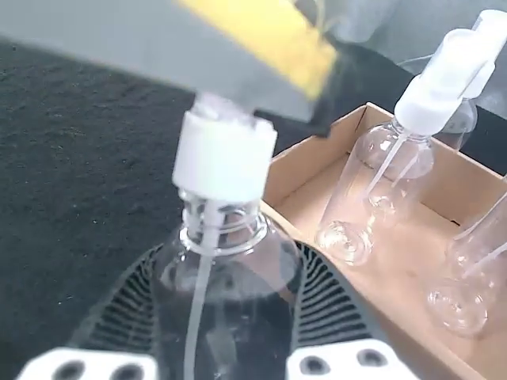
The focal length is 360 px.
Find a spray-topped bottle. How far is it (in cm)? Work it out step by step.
Pixel: (390, 162)
Endpoints: (370, 129), (433, 159)
Size in pixels = sqrt((433 - 370)^2 + (159 - 129)^2) = 70 px
Actual size ≈ 3.3 cm
Depth = focal length * actual size / size in pixels = 360 * 3.3 / 70 = 17.0 cm
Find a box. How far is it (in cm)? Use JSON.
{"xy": [305, 172], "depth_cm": 26.9}
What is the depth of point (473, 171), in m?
0.24
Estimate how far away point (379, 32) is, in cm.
42.1
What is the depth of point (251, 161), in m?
0.08
